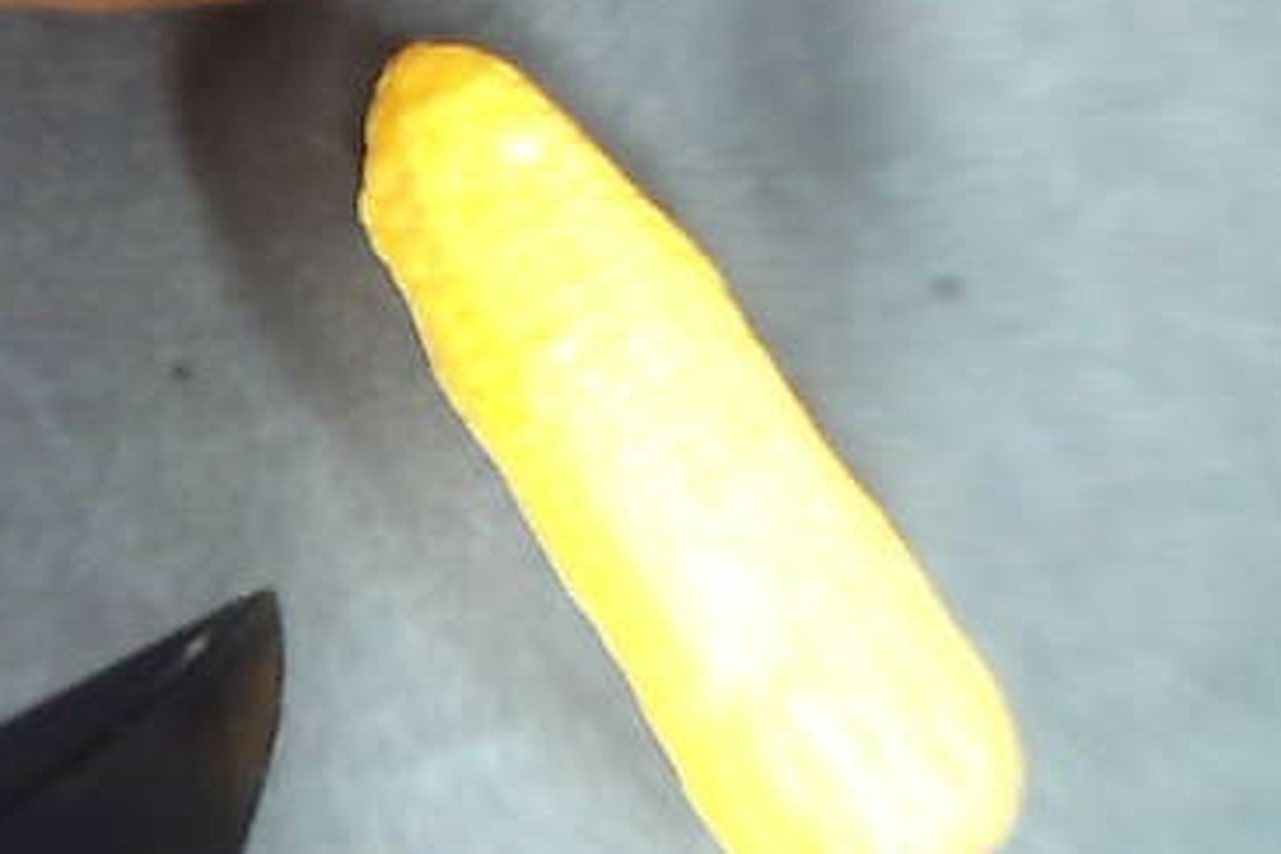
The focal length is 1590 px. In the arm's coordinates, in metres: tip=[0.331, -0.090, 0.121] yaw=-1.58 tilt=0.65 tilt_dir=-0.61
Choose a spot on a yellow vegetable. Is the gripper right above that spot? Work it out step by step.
Yellow vegetable: pixel (677, 474)
Going straight down, the gripper lands at: (572, 617)
Gap right in the image ≈ 0.009 m
Gap up in the image ≈ 0.018 m
Image right, in the arm's axes = (cos(yaw), sin(yaw)) = (cos(-1.58), sin(-1.58)) = (-0.009, -1.000)
Image up, in the arm's axes = (-sin(yaw), cos(yaw)) = (1.000, -0.009)
Move = gap right × image right + gap up × image up = 0.009 × (-0.009, -1.000) + 0.018 × (1.000, -0.009) = (0.018, -0.009) m
Goal = tip + move = (0.331, -0.090) + (0.018, -0.009) = (0.349, -0.099) m
Length of the move = √(0.018² + (-0.009)²) = 0.02012 m
Lined up (within 0.02 m)? 0.02012 ≥ 0.02, so no
